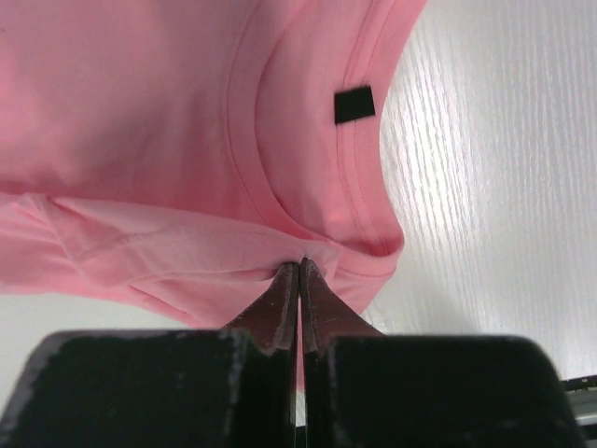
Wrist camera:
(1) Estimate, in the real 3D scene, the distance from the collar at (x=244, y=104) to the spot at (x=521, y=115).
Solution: 14.8 cm
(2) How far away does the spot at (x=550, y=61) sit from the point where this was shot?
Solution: 18.0 cm
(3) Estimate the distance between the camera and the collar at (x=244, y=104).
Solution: 19.7 cm
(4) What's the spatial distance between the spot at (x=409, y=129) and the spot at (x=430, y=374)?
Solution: 18.5 cm
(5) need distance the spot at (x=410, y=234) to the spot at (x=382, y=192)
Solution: 3.4 cm
